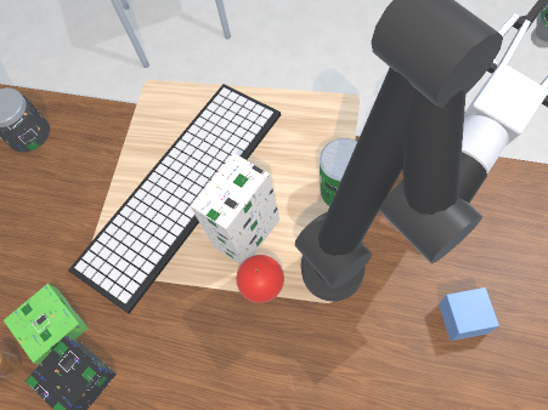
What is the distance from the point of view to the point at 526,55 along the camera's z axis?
80.74 inches

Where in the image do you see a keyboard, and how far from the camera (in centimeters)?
(169, 198), 85.7 centimeters

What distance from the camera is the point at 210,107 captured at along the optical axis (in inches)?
36.49

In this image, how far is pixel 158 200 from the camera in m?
0.853

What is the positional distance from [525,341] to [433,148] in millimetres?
410

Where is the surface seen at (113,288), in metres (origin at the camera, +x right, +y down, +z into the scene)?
(-0.253, 0.131, 0.793)

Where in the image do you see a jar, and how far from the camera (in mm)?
[15, 119], 872 mm

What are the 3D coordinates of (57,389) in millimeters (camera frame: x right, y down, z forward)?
(-302, 259, 701)

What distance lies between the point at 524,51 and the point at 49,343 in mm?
2065

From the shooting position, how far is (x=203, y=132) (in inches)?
35.59

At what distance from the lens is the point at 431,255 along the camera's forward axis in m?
0.524

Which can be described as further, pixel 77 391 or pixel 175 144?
pixel 175 144

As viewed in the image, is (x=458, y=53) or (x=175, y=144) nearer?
(x=458, y=53)

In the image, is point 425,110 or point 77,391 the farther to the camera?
point 77,391

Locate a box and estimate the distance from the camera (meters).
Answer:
(44, 323), 0.762 meters

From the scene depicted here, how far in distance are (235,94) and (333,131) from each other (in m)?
0.196

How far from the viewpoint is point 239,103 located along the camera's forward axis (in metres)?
0.924

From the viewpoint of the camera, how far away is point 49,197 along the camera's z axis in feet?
2.952

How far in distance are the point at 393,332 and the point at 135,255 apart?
16.58 inches

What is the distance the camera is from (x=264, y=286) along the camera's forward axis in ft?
2.375
